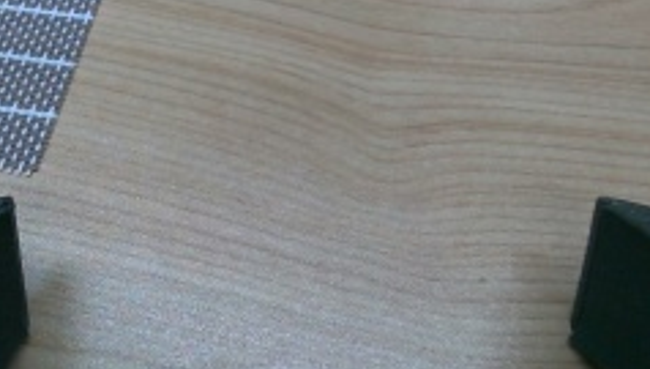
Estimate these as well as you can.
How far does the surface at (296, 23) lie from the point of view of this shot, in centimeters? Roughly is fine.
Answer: 13 cm
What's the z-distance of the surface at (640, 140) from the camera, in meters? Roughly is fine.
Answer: 0.12 m
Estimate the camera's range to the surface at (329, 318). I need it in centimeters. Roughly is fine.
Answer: 10 cm
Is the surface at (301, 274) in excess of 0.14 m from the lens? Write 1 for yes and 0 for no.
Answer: 0
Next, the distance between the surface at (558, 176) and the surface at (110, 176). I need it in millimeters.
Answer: 83 mm
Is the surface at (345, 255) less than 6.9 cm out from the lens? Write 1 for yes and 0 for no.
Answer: 0
